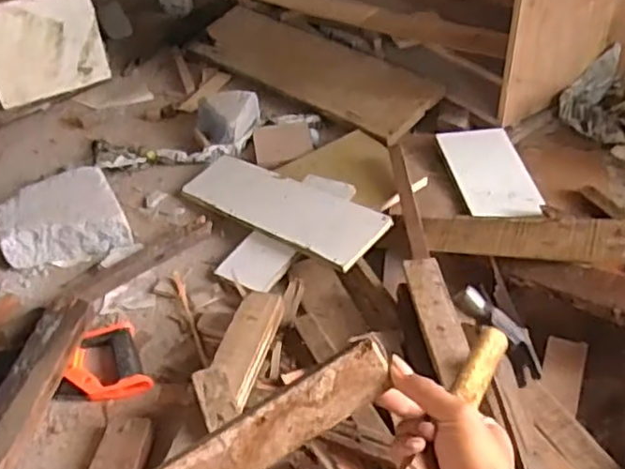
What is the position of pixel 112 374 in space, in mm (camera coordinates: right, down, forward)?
(-287, 201, 957)

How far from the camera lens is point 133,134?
56.70 inches

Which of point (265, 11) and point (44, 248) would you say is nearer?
point (44, 248)

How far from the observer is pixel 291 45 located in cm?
159.7

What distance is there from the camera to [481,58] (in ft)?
4.752

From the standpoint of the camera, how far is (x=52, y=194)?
1162 millimetres

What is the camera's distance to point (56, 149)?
141.2cm

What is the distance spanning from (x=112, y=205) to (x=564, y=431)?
30.35 inches

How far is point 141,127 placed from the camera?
145.4 cm

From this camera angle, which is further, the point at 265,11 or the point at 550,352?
the point at 265,11

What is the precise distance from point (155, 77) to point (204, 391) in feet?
3.260

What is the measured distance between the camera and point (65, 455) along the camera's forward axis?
2.845ft

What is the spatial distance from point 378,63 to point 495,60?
261mm

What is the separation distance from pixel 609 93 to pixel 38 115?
1.236m

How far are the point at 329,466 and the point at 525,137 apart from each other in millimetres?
810

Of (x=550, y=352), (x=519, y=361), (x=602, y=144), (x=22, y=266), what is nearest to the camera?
(x=519, y=361)

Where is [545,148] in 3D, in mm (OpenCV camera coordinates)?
(454, -167, 1303)

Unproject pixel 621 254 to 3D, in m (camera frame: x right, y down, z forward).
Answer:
(0.424, 0.028, 0.920)

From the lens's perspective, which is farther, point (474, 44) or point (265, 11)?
point (265, 11)

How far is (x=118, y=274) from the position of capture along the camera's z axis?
3.559ft

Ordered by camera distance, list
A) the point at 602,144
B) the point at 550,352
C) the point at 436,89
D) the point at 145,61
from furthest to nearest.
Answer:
the point at 145,61 → the point at 436,89 → the point at 602,144 → the point at 550,352

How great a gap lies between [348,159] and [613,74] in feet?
1.958

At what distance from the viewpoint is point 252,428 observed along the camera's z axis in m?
0.468
